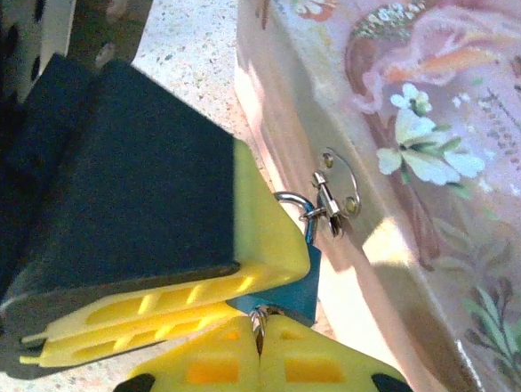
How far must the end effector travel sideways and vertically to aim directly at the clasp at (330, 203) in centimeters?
2.2 right, 2.5 up
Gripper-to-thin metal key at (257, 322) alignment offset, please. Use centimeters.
0.1 left, 0.8 up
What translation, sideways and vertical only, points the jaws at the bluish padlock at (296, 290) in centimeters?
1.0 right, 0.8 up
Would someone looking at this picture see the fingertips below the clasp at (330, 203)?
yes
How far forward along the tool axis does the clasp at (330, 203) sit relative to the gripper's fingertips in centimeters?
3.0
